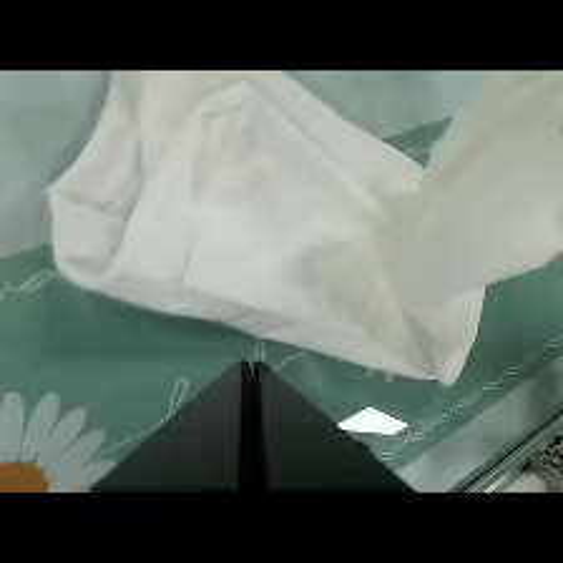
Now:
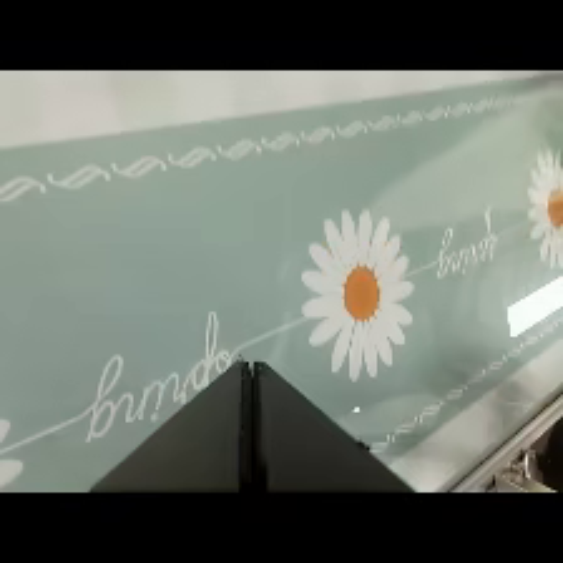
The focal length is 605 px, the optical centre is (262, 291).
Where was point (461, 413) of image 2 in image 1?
[496, 403]
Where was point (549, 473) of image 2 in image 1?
out of view
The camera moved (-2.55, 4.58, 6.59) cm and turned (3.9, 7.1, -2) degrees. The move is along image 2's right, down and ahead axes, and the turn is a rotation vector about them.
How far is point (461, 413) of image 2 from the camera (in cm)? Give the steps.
In image 1: (496, 403)
Lens distortion: small
Without the rotation = (496, 403) rotated by (-3.9, -7.1, 2) degrees = (412, 448)
Shift in x = 412 - 461 = -49 px
Pixels from centre = 412 - 262 = 150 px
Depth = (focal length × move right - pixels from centre × move ahead) / shift = (605 × (-2.55) - 150 × 6.59) / (-49) = (-1542.75 - 988.5) / (-49) = -2531.25 / (-49) = 51.7 cm
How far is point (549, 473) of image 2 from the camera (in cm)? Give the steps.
In image 1: out of view, so can't triangulate
Depth by eye ≈ 56.6 cm
